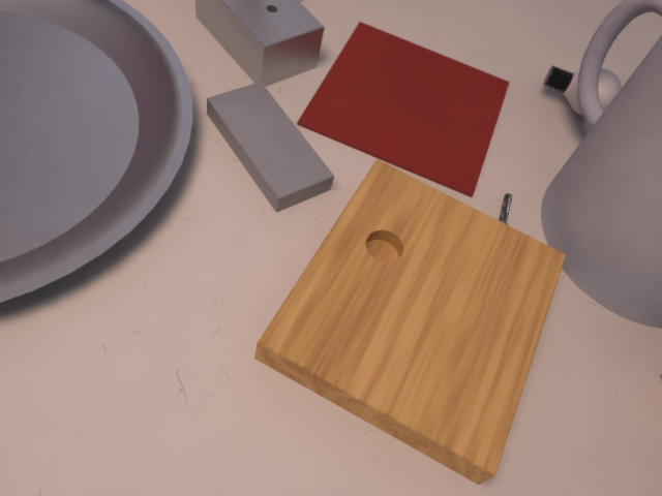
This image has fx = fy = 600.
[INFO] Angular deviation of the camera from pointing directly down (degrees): 35
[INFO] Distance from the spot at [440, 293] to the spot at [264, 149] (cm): 10
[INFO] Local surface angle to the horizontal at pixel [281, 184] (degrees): 0
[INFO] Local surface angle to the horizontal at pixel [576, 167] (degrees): 89
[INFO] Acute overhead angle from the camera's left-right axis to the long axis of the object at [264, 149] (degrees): 56
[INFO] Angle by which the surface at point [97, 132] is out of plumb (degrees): 90
